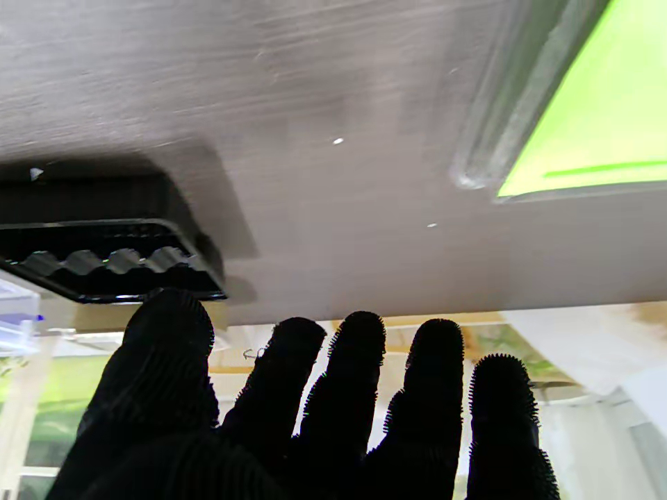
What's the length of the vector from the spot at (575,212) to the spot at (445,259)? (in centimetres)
11.1 centimeters
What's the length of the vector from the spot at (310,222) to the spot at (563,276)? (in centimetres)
31.0 centimeters
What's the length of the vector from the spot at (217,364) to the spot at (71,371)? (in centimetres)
26.9 centimeters
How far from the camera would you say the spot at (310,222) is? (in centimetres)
29.0 centimeters
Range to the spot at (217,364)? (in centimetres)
55.4 centimeters
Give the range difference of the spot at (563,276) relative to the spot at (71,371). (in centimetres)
-15.5 centimeters
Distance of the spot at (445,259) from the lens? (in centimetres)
37.4 centimeters
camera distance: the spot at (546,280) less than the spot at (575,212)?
nope
